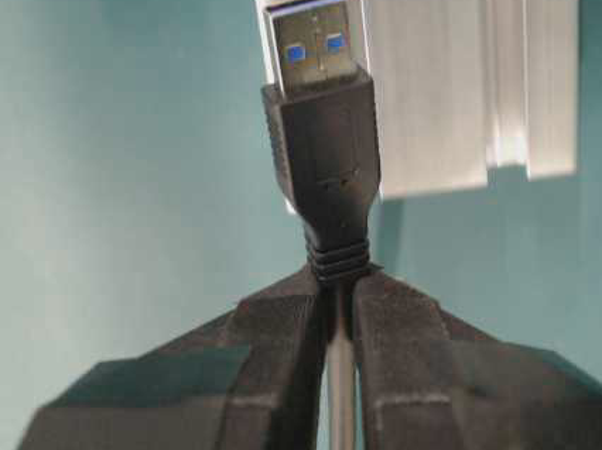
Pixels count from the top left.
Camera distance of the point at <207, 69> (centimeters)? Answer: 19.8cm
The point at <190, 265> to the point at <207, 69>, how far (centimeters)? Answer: 4.6cm
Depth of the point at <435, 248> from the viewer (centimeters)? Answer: 21.9cm
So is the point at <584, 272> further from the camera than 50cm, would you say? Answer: no
